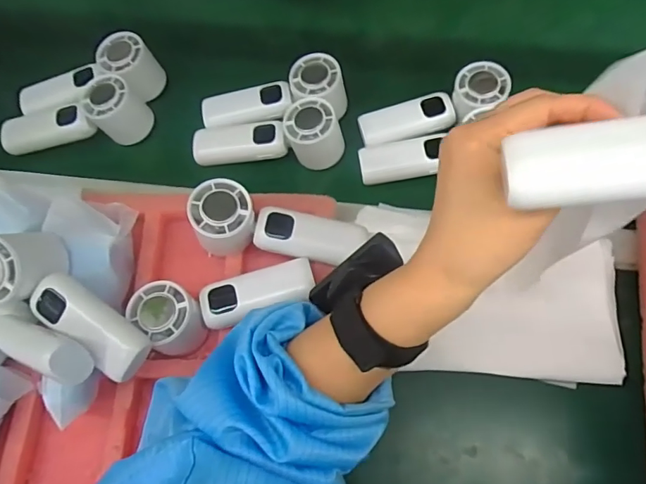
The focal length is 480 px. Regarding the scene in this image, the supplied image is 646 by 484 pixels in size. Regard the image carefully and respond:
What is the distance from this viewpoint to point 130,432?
400 mm

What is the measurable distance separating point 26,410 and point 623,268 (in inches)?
21.50

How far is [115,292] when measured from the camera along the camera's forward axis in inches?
16.37

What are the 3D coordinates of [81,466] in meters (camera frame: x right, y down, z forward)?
(-0.201, 0.187, 0.399)

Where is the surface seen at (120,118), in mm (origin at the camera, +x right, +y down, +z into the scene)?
(-212, -129, 501)

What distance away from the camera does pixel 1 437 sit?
0.387 metres

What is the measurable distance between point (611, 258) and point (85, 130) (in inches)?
21.53

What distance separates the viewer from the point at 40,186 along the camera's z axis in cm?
43.7

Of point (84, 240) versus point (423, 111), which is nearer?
point (84, 240)

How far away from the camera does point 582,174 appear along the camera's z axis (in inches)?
8.29

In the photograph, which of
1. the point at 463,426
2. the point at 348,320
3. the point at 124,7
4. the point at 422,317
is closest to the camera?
the point at 422,317

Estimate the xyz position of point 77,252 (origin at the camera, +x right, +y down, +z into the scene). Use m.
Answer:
(-0.210, 0.009, 0.410)

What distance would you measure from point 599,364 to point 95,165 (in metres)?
0.516

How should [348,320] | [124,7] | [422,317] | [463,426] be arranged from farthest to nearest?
[124,7]
[463,426]
[348,320]
[422,317]

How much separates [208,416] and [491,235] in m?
0.199

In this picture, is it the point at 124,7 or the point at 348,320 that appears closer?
the point at 348,320

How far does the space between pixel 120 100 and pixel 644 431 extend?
577mm

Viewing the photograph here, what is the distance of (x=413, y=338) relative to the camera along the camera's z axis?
10.95 inches

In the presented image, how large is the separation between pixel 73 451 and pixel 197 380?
0.594 feet

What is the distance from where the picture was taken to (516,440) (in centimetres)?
41.4

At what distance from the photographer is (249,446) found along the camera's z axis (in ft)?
0.960

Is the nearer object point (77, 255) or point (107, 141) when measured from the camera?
point (77, 255)

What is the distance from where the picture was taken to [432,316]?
269mm
